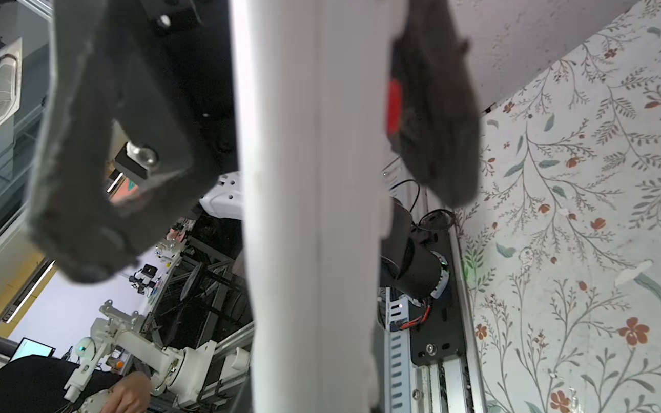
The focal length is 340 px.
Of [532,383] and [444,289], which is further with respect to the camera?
[444,289]

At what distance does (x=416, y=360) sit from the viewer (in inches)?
16.49

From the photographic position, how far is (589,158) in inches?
15.20

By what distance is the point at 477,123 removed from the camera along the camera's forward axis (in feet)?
0.247

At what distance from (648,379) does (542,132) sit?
0.277 meters

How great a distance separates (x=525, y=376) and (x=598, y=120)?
0.270 meters

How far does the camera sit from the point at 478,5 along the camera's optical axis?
1.721ft

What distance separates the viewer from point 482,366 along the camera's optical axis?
0.367 m

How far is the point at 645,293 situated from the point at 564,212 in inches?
4.09

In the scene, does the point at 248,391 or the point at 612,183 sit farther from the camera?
the point at 612,183

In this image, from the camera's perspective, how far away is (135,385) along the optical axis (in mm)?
812

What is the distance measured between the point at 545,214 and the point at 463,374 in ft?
0.608

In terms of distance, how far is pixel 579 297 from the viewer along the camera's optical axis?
32.9 centimetres

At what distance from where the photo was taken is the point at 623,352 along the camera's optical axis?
285 millimetres

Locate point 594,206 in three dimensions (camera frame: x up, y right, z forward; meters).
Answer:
(0.000, 0.257, 0.358)

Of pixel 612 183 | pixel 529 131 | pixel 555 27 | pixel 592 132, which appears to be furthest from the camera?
pixel 555 27

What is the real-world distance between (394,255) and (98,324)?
794 mm

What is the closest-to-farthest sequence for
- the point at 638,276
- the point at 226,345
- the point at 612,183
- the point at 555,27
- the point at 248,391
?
1. the point at 248,391
2. the point at 638,276
3. the point at 612,183
4. the point at 555,27
5. the point at 226,345

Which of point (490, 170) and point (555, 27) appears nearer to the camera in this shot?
point (490, 170)

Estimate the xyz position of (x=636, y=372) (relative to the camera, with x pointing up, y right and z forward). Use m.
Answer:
(-0.115, 0.225, 0.274)

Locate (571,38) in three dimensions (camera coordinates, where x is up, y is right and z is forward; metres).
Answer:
(0.240, 0.363, 0.543)

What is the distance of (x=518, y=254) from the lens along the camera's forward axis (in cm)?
39.7
